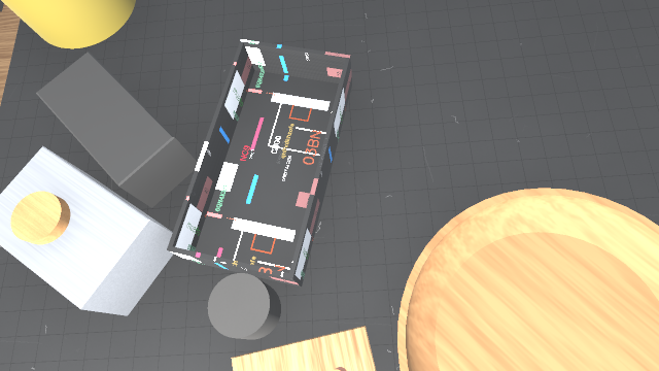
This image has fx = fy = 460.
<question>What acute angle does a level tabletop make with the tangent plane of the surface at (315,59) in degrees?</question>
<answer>89</answer>
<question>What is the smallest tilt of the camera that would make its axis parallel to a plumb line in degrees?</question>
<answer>20</answer>
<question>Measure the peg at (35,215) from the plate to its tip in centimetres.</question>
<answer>0.7</answer>
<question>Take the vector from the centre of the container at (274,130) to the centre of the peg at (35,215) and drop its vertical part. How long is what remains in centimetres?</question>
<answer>10.6</answer>
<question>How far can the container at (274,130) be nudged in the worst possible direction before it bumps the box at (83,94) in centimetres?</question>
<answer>1.2</answer>
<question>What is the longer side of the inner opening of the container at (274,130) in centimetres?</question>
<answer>11.7</answer>
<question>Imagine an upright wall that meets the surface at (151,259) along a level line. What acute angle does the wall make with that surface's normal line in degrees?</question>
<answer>90</answer>
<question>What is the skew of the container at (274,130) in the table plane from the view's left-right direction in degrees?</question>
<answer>77</answer>
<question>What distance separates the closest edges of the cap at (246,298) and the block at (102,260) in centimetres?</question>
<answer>4.0</answer>
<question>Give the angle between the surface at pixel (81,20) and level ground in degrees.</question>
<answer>89</answer>
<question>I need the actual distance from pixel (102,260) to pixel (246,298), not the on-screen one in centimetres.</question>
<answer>6.6</answer>
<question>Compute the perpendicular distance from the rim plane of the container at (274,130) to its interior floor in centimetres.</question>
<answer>2.6</answer>
